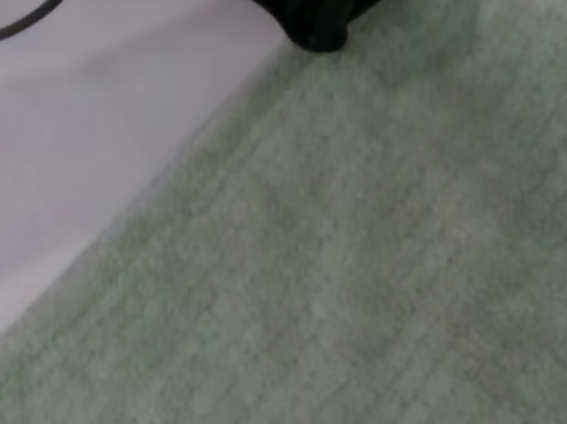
- What distance separates the spot at pixel (226, 223) from the camera, in centimeters?
- About 29.7 cm.
- Compute the depth of the spot at pixel (189, 77) in camera coordinates. Report lengths in centimeters.
- About 33.8 cm.
- If you stretched a string from the spot at pixel (267, 166) straight to the spot at pixel (189, 77), how long would it be, in centimeters?
- About 5.6 cm.
- Could you estimate how far the spot at pixel (291, 255) is from the camera, in centimeters?
- About 28.4 cm.
